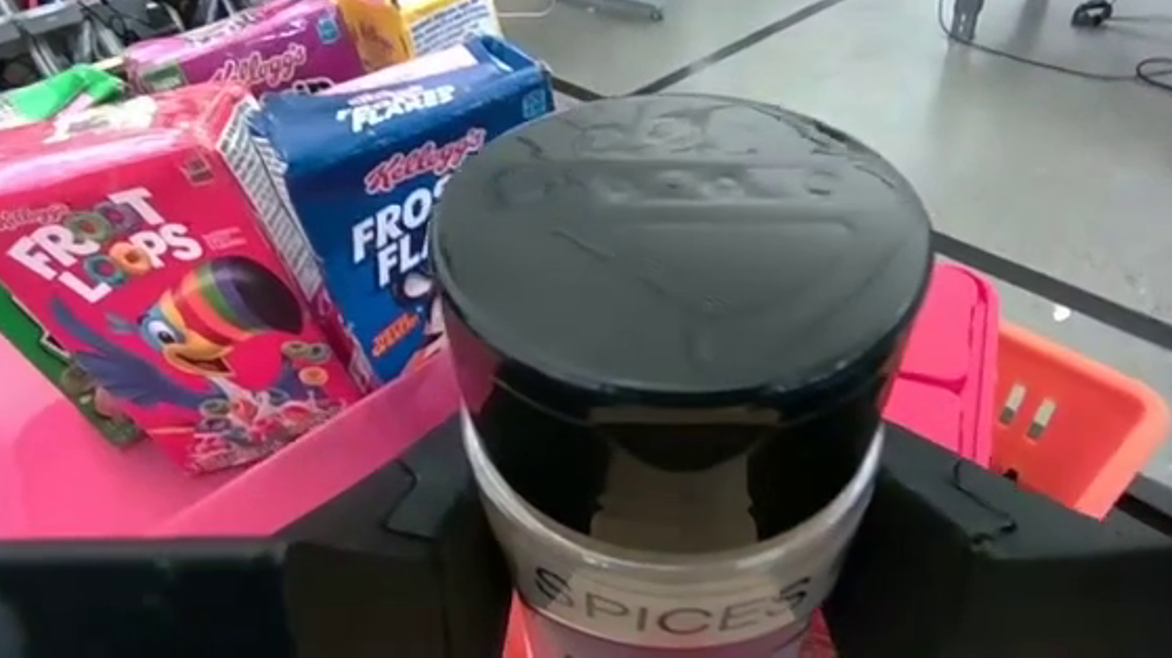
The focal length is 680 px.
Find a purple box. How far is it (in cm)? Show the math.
Position in the image: (254, 47)
Edges: (123, 61), (350, 33)
Apparent size = √((350 − 123)² + (61 − 33)²) = 229 px
Real size ≈ 7.7 cm
Distance = focal length × real size ÷ apparent size = 680 × 7.7 ÷ 229 = 22.9 cm
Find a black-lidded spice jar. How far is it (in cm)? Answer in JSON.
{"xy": [682, 346], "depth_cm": 5.5}
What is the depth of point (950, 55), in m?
2.155
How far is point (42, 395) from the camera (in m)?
0.283
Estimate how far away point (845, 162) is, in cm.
7.1
